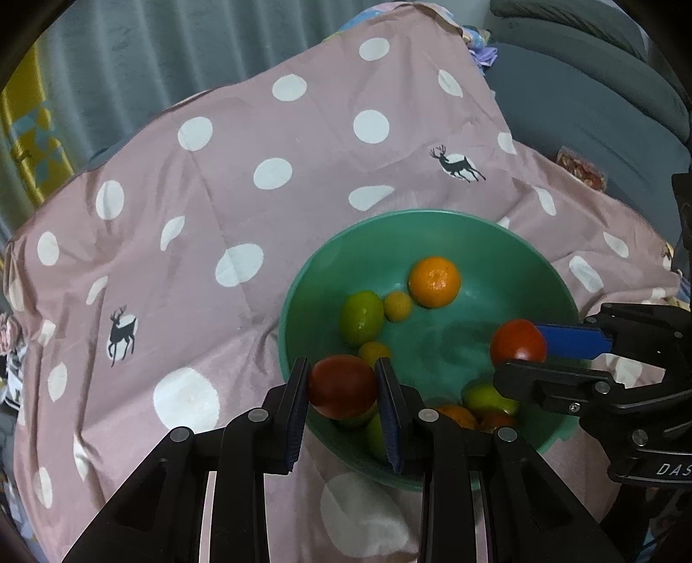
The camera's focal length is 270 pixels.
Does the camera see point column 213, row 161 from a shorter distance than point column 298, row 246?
no

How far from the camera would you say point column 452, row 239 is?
8.5 inches

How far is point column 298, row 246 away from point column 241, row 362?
6.4 inches

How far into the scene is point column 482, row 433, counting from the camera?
2.8 inches

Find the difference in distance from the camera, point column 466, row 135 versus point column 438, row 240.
6.9 inches

